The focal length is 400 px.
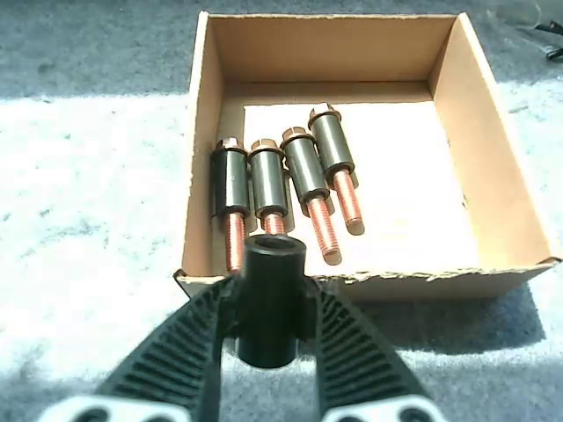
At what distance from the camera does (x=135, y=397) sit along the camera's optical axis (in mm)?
77

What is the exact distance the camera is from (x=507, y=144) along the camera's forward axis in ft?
0.613

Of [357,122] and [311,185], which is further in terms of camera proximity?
[357,122]

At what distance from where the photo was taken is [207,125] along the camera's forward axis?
0.208m

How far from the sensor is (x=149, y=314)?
187 mm

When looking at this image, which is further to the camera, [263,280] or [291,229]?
[291,229]

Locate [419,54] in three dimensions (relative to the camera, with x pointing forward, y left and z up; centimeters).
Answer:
(25.1, -8.0, 9.8)

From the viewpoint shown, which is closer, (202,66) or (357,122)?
(202,66)

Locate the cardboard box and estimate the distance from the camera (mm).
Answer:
(320,48), 242 mm

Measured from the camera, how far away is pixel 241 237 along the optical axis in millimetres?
198

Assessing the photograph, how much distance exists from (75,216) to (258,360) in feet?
0.491

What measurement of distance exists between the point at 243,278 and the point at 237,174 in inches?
4.14

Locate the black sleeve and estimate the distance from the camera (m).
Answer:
[271, 298], 0.109 m

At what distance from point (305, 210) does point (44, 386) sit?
0.474 feet

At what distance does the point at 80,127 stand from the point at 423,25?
21.4cm

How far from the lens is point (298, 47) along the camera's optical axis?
0.242m

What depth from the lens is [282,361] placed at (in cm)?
11.4

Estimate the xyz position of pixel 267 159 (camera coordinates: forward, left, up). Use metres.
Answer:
(0.213, 0.013, 0.028)

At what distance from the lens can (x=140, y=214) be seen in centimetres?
21.4
